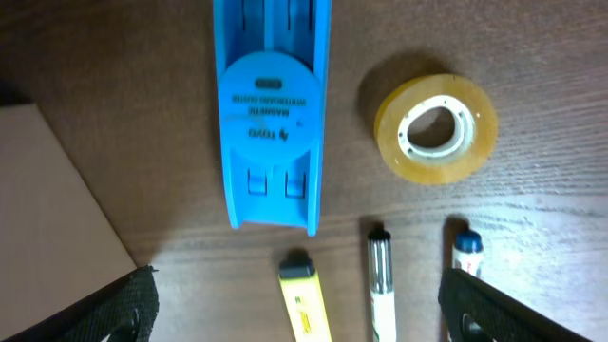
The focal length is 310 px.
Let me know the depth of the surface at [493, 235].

Maybe 18.4 centimetres.

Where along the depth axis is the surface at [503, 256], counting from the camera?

Its depth is about 18.7 centimetres.

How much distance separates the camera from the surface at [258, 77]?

Its depth is about 14.4 centimetres.

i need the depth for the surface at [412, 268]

The camera is 19.9 centimetres from the surface at [412, 268].

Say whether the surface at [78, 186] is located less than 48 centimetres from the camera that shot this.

yes

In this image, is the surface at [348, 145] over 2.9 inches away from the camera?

yes

